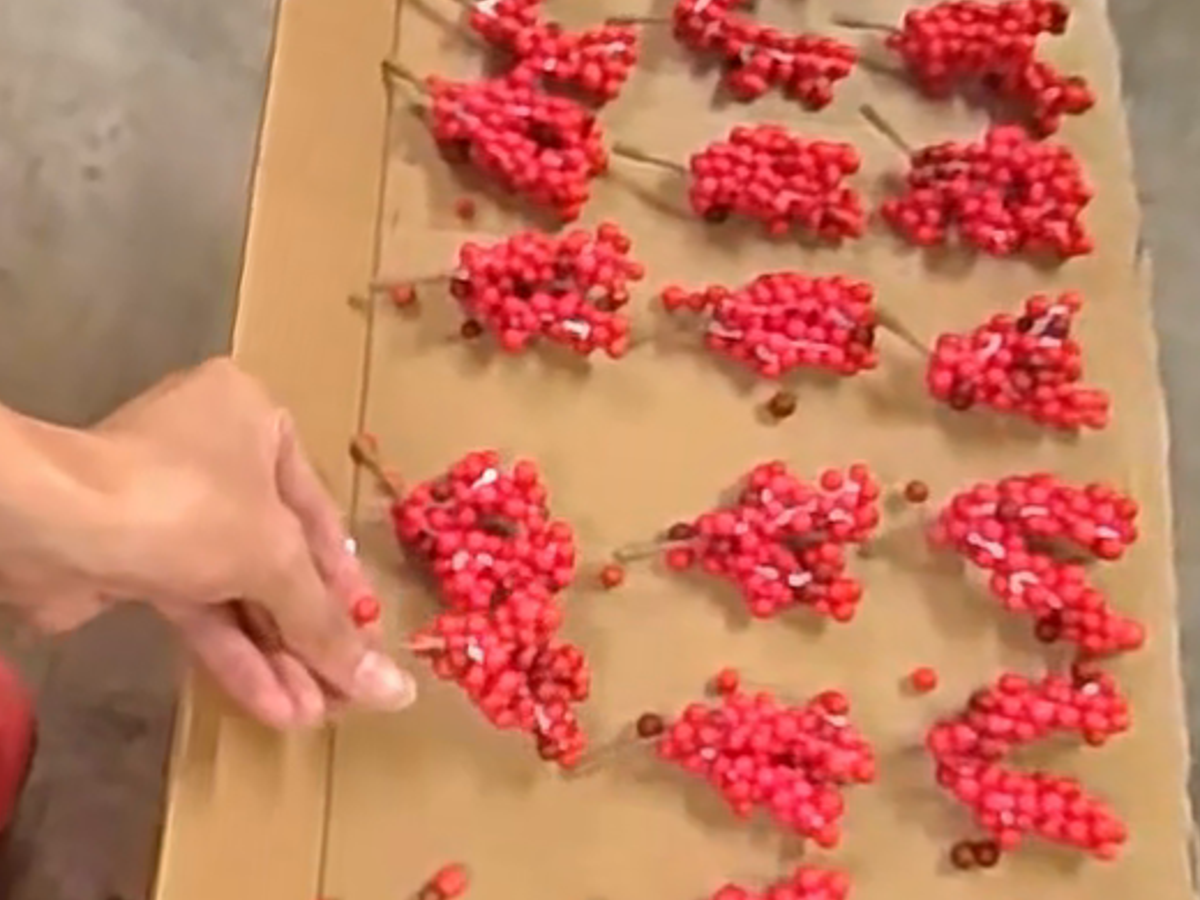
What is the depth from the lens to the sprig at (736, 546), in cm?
52.3
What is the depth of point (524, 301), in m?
0.53
